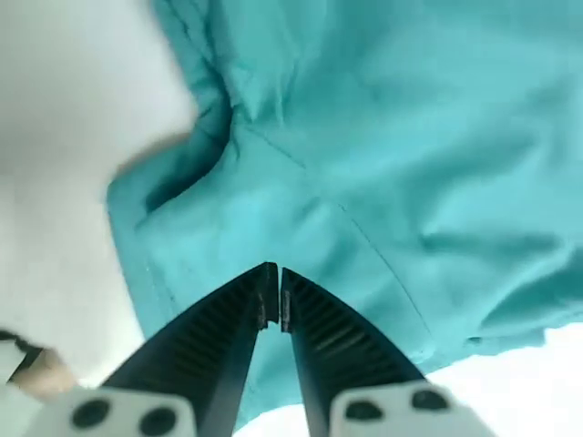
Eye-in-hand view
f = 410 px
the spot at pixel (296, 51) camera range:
0.138 m
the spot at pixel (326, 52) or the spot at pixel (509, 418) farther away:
The spot at pixel (509, 418)
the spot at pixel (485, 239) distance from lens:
0.166 m
